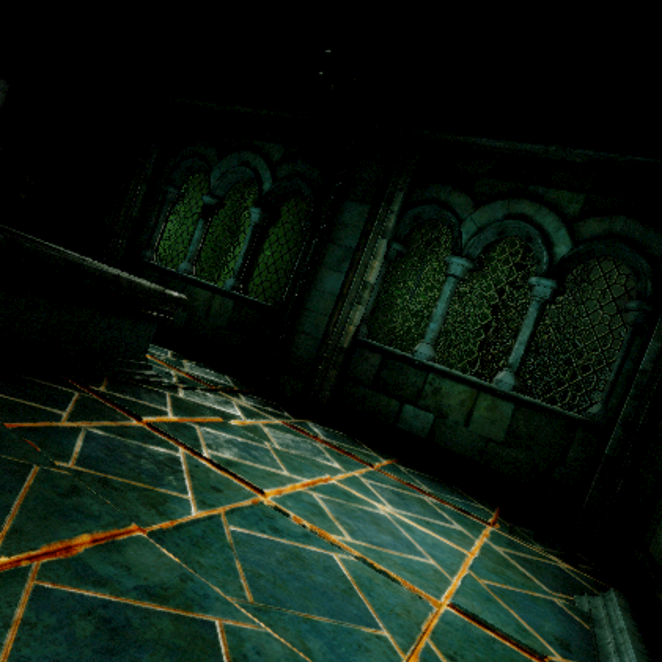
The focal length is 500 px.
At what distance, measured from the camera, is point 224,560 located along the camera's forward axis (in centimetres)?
220

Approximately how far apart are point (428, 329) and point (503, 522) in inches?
87.2

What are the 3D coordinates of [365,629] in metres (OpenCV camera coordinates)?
(0.13, 1.27, 2.13)

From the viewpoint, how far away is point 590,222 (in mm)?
5606

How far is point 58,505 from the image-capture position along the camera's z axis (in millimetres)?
1973

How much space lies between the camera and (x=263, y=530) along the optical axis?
2678 mm

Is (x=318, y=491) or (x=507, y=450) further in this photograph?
(x=507, y=450)

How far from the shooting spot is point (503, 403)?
5684 millimetres

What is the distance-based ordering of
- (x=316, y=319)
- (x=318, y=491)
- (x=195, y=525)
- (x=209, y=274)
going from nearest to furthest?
(x=195, y=525) → (x=318, y=491) → (x=316, y=319) → (x=209, y=274)

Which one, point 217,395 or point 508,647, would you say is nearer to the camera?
point 508,647

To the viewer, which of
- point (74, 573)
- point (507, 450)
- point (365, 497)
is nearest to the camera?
point (74, 573)

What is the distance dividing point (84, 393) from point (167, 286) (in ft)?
14.1

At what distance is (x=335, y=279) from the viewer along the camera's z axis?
6.28 m

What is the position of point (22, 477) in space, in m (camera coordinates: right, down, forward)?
(-1.37, 0.65, 2.07)

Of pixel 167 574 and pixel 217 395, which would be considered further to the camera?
pixel 217 395

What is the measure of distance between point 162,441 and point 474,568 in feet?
7.18

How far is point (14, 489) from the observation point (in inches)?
76.8

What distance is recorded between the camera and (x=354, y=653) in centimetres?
194

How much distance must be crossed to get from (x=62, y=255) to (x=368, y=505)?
3049mm

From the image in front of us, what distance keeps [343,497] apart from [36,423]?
2.16m

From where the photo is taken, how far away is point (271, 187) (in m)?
7.22

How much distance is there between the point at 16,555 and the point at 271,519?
1503 mm

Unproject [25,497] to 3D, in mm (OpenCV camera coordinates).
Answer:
(-1257, 685, 1928)
